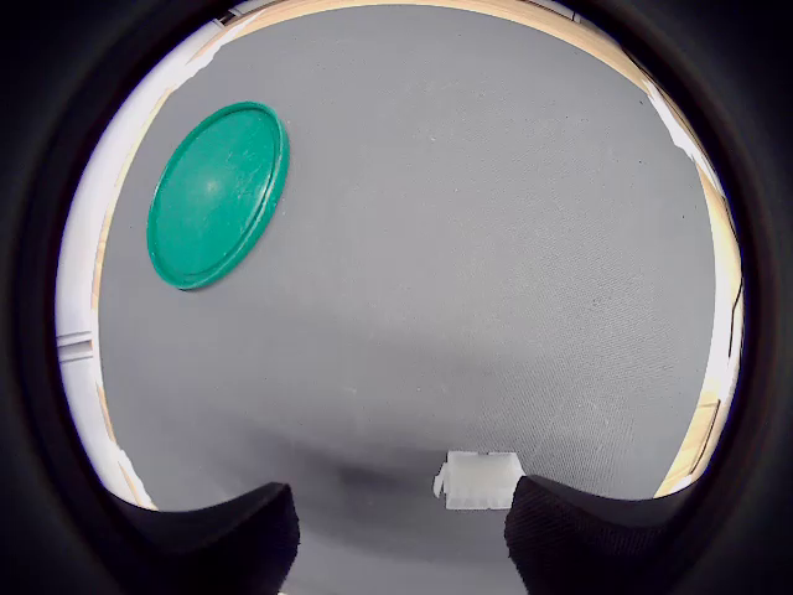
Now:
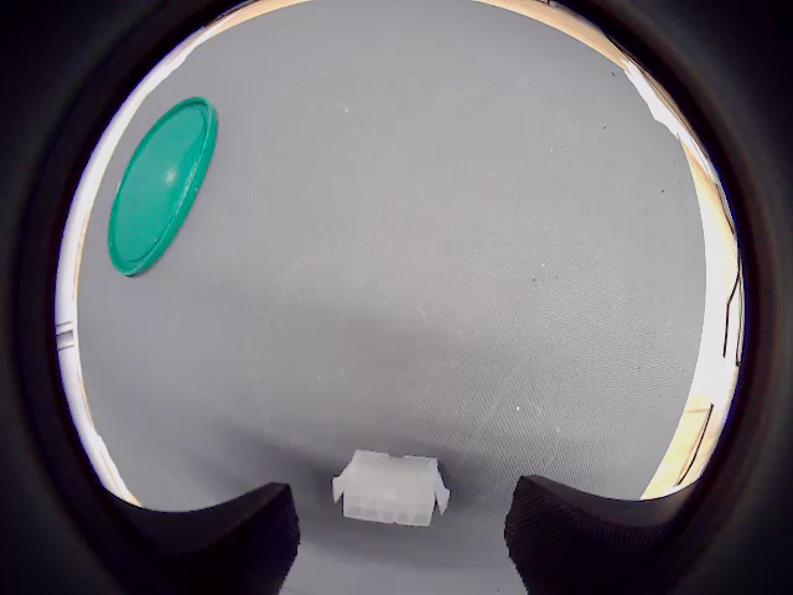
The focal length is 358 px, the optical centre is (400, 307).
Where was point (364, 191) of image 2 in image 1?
[458, 222]
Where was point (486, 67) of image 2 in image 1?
[546, 105]
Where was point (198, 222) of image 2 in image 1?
[280, 239]
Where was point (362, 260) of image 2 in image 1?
[459, 285]
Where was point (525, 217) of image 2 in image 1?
[586, 249]
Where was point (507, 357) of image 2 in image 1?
[572, 365]
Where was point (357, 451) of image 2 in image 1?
[451, 452]
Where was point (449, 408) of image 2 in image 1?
[527, 410]
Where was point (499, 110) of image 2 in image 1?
[562, 151]
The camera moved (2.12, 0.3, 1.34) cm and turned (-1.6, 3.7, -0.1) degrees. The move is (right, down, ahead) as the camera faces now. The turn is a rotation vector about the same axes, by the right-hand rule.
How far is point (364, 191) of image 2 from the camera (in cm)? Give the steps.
Match in image 1: (458, 222)
Lens distortion: small
Corrected for the turn = (458, 222) rotated by (1.6, -3.7, 0.1) degrees = (435, 212)
Shift in x = 435 - 364 = 71 px
Pixels from centre = 435 - 400 = 35 px
Depth = (focal length * move right - pixels from centre * move ahead) / shift = (358 * 2.12 - 35 * 1.34) / 71 = (758.96 - 46.9) / 71 = 712.06 / 71 = 10.0 cm
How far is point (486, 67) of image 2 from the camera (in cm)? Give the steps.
Match in image 1: (546, 105)
Lens distortion: too large to triangulate
Estimated depth ~ 8.9 cm
